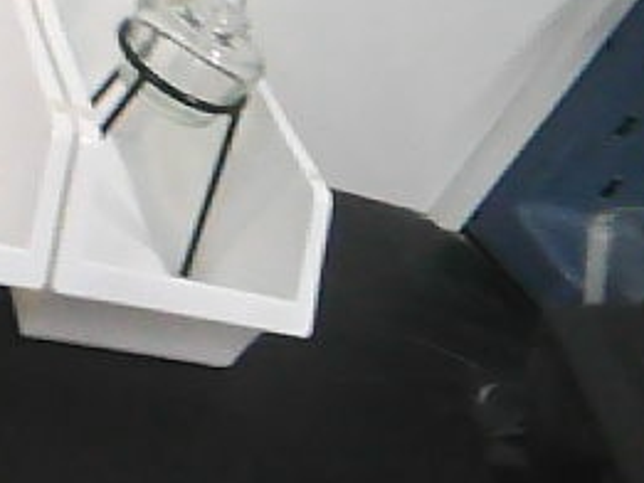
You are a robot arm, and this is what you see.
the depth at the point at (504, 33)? About 895 millimetres from the camera.
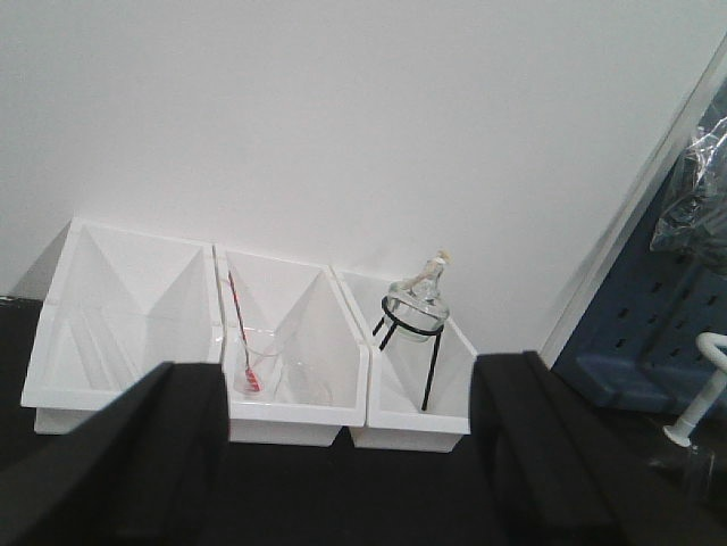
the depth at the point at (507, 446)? About 89 millimetres from the camera.
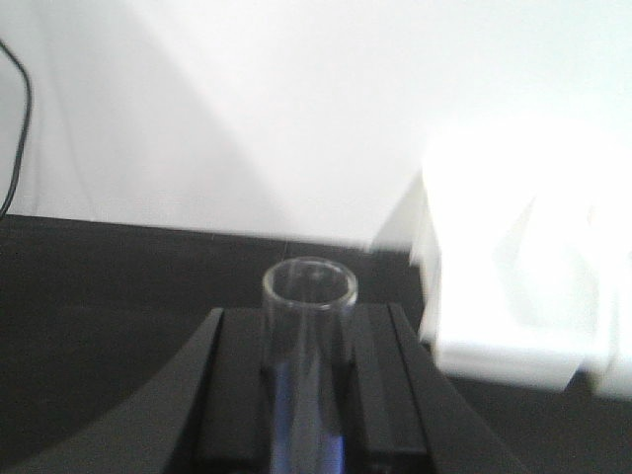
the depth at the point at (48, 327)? About 521 millimetres from the camera.
